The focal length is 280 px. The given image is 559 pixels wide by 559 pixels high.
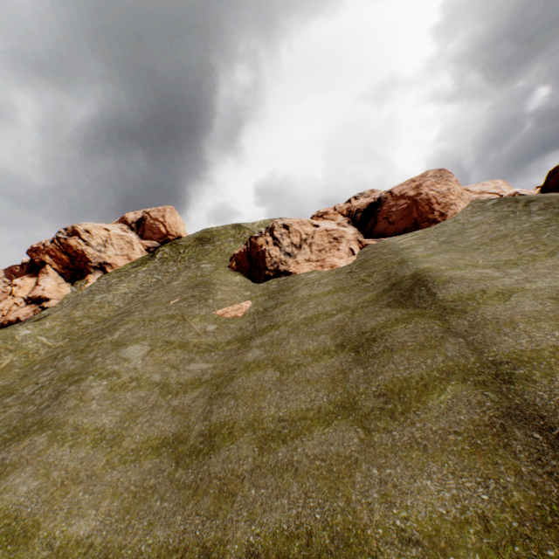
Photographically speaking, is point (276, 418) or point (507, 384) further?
point (276, 418)

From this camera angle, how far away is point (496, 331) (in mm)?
7797

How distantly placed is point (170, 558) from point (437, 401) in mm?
6958

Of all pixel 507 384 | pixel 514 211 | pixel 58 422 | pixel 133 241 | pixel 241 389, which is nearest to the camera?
pixel 507 384

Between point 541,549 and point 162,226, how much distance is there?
59.5m

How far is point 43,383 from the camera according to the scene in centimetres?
1670

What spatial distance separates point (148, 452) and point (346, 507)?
7398mm

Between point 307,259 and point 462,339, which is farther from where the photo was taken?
point 307,259

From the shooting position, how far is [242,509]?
6.46 meters

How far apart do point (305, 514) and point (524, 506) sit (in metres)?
3.77

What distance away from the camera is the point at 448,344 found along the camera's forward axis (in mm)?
8148

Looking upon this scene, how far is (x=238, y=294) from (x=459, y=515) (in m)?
20.6

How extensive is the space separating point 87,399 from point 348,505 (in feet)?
42.8

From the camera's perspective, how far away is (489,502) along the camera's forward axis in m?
4.56

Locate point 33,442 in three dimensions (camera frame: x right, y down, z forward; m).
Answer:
(-9.86, 6.53, 11.21)

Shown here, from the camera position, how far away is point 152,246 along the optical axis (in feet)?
175

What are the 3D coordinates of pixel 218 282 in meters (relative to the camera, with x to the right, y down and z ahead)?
(-5.90, 0.30, 27.17)

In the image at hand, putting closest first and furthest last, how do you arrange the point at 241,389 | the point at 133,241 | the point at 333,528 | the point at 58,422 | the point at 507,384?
the point at 333,528, the point at 507,384, the point at 241,389, the point at 58,422, the point at 133,241

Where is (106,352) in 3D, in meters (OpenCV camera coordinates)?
(-11.08, 4.66, 17.86)

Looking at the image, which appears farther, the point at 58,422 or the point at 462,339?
the point at 58,422

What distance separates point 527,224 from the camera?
14.5m

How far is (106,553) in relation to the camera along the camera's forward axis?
6824 mm

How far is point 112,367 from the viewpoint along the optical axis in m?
15.6
